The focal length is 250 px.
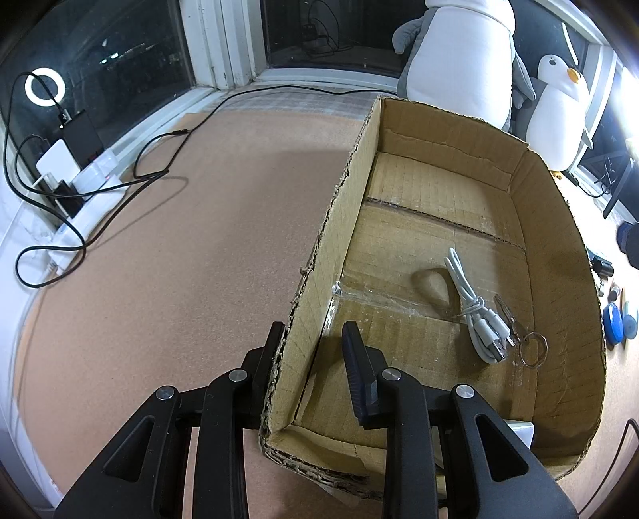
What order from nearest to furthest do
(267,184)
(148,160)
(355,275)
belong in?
1. (355,275)
2. (267,184)
3. (148,160)

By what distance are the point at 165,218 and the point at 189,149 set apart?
0.401 ft

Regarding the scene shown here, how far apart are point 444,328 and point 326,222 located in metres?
0.10

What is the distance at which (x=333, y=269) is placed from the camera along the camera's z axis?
0.413ft

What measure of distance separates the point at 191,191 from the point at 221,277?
10.9 cm

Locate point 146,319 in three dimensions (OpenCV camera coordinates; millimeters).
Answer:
(-119, 38, 140)

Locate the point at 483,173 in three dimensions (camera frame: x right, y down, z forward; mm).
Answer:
(171, -95, 195)

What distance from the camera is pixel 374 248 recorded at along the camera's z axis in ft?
0.53

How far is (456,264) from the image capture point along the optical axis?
0.443 ft

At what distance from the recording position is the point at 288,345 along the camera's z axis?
0.07 m

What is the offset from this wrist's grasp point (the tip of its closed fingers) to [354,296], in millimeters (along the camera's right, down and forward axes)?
(23, -17, 12)

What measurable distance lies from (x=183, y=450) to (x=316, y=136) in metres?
0.29

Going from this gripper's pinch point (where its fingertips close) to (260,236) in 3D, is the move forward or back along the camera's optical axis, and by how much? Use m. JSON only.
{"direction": "forward", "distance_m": 0.043}

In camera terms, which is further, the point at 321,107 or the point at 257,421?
the point at 321,107

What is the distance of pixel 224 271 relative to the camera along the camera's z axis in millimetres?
159

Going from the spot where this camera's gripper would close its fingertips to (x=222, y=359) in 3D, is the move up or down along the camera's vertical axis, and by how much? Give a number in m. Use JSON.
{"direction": "down", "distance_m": 0.019}

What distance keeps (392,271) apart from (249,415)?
11.9cm

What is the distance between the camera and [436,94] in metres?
0.23

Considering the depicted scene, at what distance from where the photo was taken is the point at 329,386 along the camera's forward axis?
0.375 feet

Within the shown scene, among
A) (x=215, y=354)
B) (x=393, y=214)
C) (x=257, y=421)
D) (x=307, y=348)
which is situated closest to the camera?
(x=257, y=421)

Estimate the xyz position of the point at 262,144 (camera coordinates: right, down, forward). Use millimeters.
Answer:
(-58, -134, 243)

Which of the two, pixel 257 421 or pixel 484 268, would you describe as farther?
pixel 484 268

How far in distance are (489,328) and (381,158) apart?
0.576 ft

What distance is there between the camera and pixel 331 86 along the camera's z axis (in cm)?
35.8

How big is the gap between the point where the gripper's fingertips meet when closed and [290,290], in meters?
0.03

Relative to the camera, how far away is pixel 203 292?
15.1 centimetres
